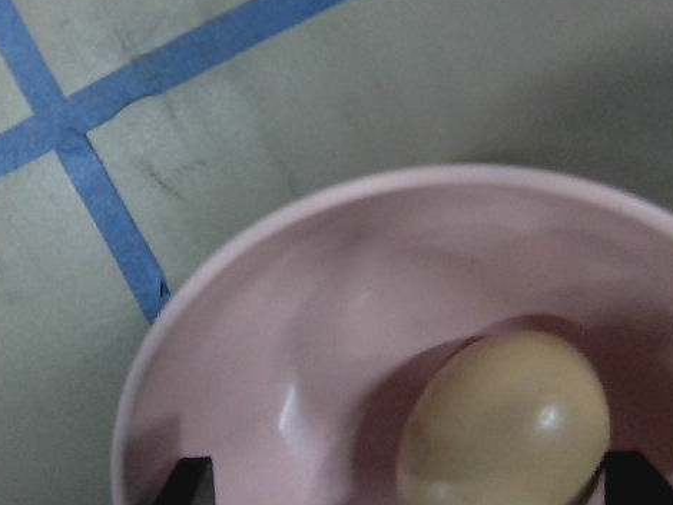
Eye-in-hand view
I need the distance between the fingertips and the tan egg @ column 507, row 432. around 0.033 m
